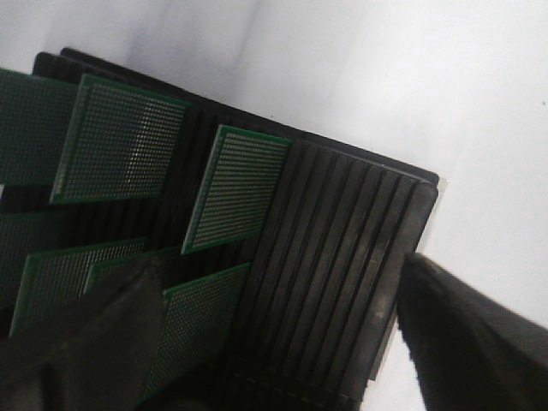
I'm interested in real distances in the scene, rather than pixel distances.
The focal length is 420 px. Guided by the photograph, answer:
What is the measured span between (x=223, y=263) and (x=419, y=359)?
17.4 centimetres

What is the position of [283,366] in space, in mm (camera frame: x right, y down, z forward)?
(6, 112, 263)

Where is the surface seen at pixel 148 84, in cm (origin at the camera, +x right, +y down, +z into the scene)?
(-8.4, -6.8, 28.2)

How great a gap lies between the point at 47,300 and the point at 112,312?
0.155m

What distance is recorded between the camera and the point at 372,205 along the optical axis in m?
0.246

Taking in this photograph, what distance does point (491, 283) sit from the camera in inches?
10.73

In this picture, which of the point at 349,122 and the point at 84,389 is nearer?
the point at 84,389

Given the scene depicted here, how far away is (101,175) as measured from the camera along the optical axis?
0.692 ft

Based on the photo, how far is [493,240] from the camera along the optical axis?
0.272 meters

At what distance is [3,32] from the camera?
297mm

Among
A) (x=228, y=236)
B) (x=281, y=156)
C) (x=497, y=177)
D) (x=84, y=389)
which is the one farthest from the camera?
(x=497, y=177)

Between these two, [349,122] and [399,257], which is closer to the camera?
[399,257]

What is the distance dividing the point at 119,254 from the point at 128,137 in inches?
2.80

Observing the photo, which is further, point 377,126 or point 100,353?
point 377,126

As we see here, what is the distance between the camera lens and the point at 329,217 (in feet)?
0.826

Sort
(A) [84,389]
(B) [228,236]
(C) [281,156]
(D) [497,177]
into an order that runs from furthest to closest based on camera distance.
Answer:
(D) [497,177] → (C) [281,156] → (B) [228,236] → (A) [84,389]

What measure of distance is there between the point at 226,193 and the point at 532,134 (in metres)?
0.201

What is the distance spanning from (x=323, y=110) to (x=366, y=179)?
6.2cm

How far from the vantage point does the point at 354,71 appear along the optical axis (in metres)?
0.277

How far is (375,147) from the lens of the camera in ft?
0.910

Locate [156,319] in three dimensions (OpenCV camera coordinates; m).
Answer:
(-0.029, 0.032, 0.103)

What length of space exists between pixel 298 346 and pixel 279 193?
0.312ft

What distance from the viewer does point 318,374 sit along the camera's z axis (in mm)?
260
